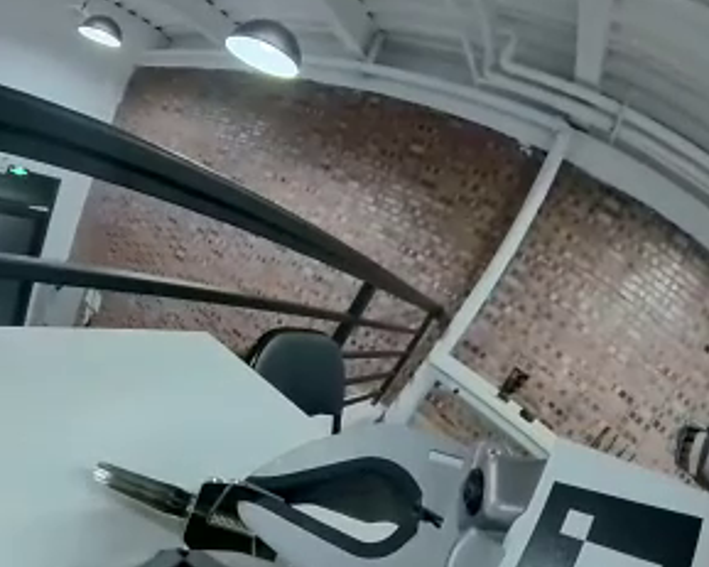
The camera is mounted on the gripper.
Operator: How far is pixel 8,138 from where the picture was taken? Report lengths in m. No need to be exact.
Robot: 0.31 m
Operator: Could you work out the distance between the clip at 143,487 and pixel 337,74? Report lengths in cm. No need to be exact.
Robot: 409 cm
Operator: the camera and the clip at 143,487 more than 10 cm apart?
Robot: yes
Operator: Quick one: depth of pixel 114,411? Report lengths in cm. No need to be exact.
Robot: 25 cm
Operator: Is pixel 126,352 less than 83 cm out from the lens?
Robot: yes
